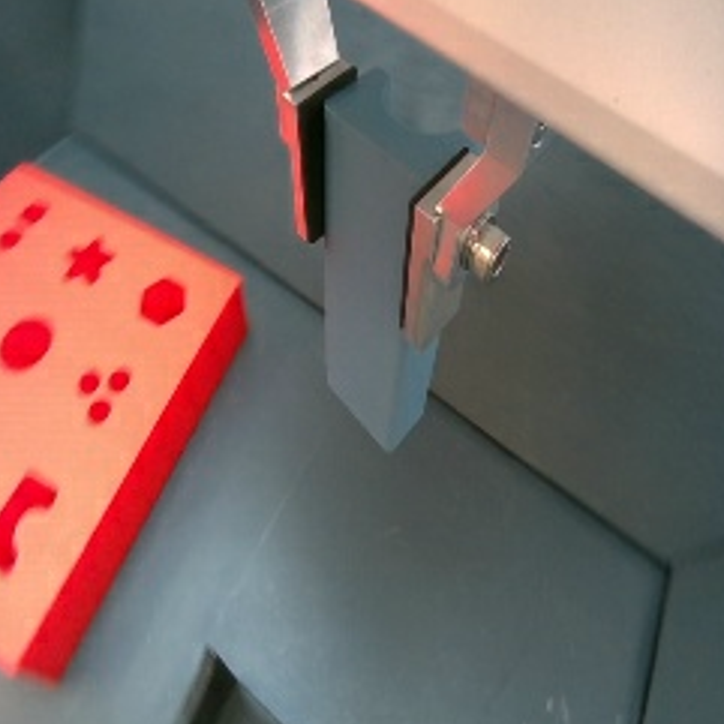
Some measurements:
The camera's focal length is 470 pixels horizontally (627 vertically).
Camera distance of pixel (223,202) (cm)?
It's about 43 centimetres away.
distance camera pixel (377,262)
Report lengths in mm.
The camera is 144 millimetres from pixel (377,262).
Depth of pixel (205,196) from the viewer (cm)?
Roughly 44 centimetres.
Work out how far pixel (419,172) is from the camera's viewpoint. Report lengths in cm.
It's roughly 12 centimetres from the lens.
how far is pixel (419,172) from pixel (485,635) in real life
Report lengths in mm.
Around 266 millimetres.
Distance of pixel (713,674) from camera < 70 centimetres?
Yes.
